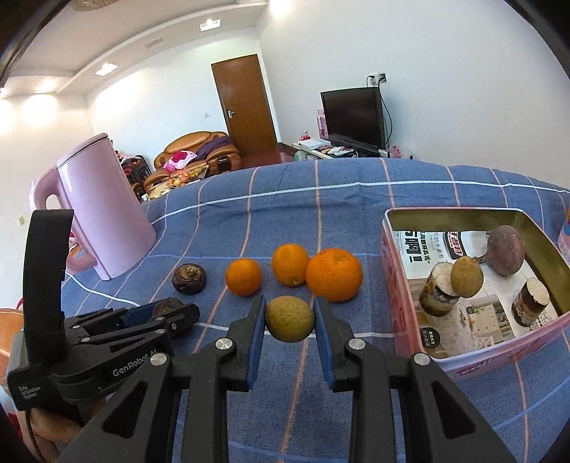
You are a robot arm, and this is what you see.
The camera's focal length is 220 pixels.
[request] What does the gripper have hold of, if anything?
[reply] It has a small, round, yellow-brown fruit between its fingertips.
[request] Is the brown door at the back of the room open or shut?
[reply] Shut
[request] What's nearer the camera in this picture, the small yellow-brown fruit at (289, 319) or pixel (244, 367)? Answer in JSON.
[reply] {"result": "pixel (244, 367)"}
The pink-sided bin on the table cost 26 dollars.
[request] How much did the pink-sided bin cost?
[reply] The pink-sided bin cost 26 dollars.
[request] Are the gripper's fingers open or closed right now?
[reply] The fingers are partly closed, with their tips around a small round object.
